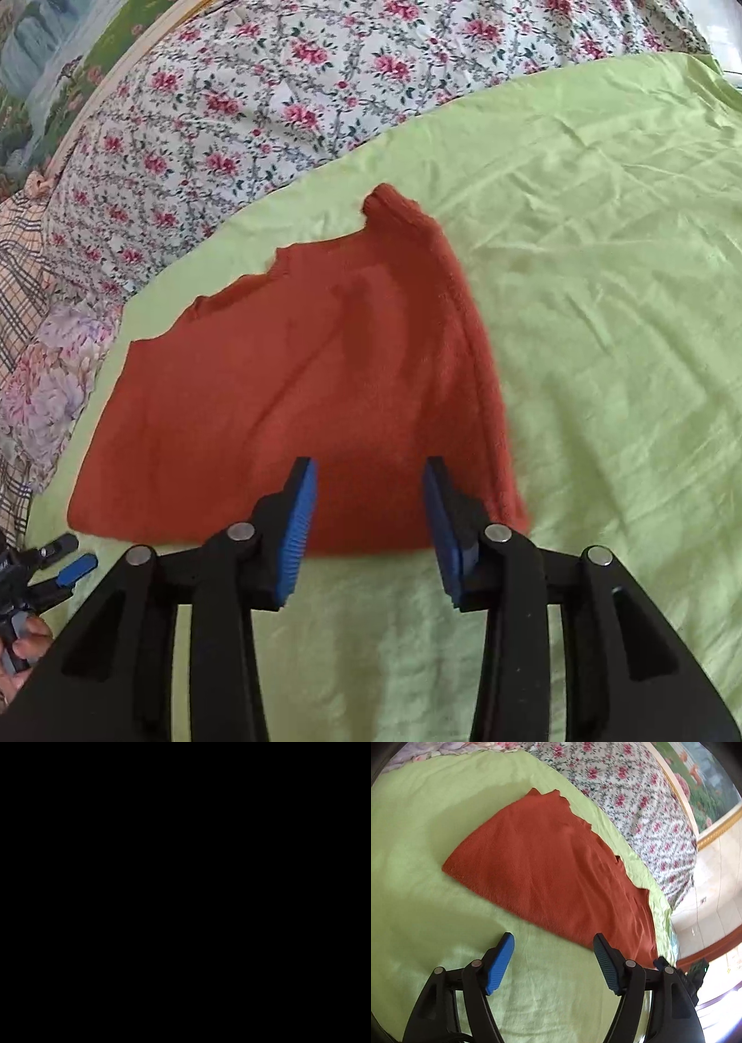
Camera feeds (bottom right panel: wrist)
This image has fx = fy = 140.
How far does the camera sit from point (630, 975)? It's 6.4 cm away.
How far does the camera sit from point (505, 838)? It's 15.6 cm away.
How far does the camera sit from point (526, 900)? It's 15.0 cm away.
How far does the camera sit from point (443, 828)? It's 11.8 cm away.
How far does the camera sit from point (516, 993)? It's 10.8 cm away.
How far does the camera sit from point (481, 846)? It's 13.7 cm away.
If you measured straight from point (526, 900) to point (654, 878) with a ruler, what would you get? 79.6 cm
